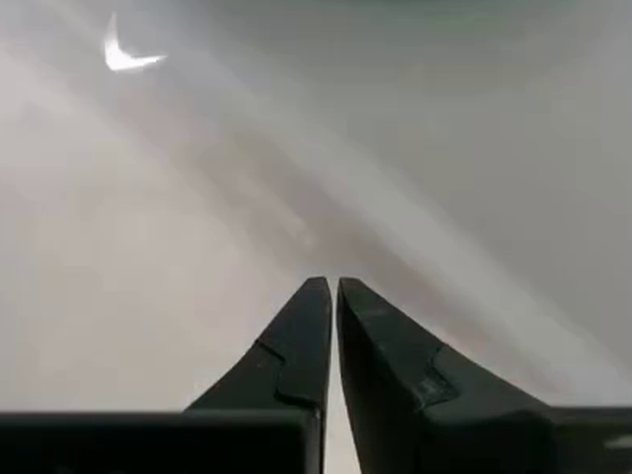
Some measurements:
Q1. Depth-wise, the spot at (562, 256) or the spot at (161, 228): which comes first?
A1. spot at (562, 256)

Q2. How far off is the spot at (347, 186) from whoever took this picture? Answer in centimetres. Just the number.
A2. 19.6

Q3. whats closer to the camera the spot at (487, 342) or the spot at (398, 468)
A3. spot at (398, 468)

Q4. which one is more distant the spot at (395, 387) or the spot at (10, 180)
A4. spot at (10, 180)

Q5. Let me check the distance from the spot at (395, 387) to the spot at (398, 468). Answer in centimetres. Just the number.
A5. 1.1

